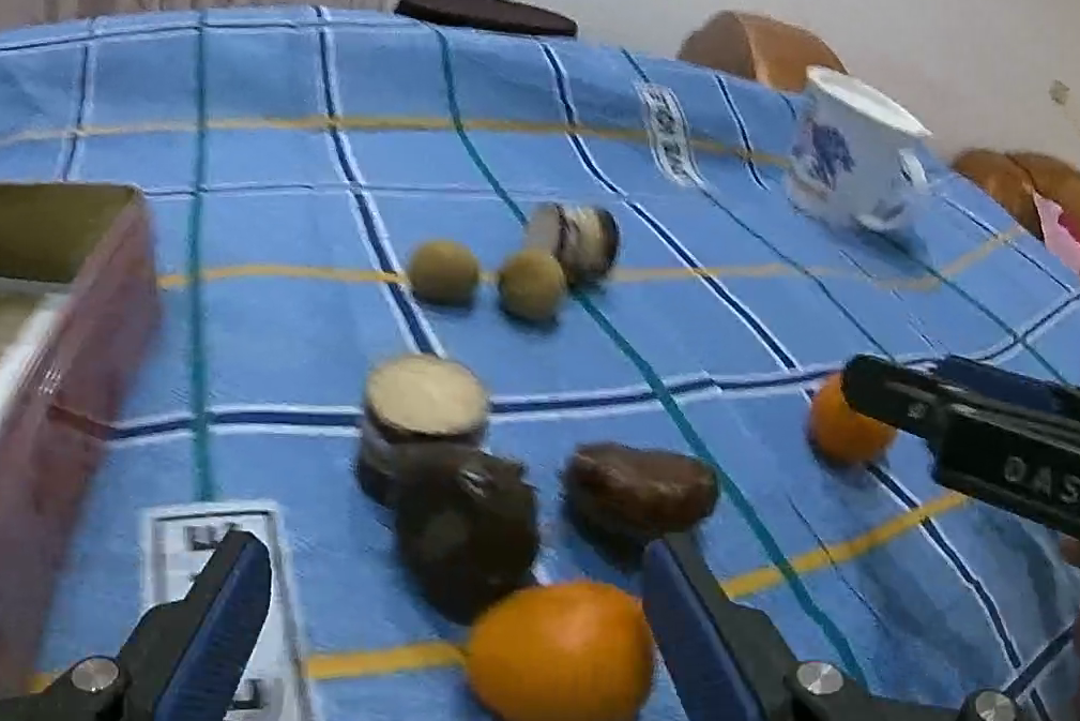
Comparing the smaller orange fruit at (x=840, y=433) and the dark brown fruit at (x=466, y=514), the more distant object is the smaller orange fruit.
